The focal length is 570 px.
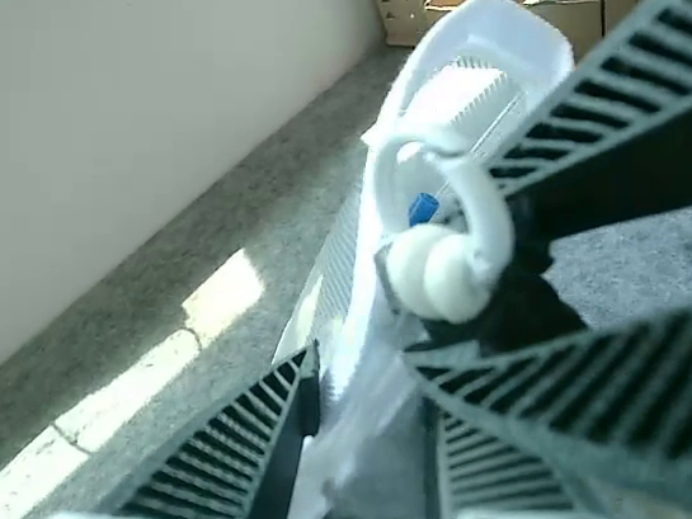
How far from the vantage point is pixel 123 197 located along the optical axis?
18.17 inches

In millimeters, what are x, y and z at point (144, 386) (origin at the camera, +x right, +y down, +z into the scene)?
(-127, 80, 358)

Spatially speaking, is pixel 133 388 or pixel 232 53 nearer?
pixel 133 388

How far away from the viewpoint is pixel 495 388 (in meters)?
0.081

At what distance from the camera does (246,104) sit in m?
0.515

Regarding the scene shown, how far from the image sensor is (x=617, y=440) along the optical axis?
0.060 m

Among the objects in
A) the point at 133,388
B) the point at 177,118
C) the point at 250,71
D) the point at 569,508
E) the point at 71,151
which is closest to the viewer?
the point at 569,508

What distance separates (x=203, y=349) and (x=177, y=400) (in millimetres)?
38

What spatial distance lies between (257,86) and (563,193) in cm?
46.8

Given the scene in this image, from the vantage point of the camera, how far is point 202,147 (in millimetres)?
498

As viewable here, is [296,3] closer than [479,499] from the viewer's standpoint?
No

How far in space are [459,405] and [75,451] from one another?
32.0 centimetres

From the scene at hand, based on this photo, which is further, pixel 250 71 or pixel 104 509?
pixel 250 71

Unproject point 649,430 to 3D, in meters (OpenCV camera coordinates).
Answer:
(0.031, 0.017, 0.059)

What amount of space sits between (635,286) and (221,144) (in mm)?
355

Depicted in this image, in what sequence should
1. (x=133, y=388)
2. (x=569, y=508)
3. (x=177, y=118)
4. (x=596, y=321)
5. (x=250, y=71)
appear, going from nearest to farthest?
1. (x=569, y=508)
2. (x=596, y=321)
3. (x=133, y=388)
4. (x=177, y=118)
5. (x=250, y=71)

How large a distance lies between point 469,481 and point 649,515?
0.023 meters

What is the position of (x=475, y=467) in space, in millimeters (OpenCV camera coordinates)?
(20, 32, 87)

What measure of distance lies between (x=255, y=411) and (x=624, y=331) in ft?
0.228

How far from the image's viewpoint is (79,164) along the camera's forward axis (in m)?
0.430

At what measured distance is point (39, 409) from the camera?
1.229 feet

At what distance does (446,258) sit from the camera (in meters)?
0.085

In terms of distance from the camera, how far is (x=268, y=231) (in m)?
0.437
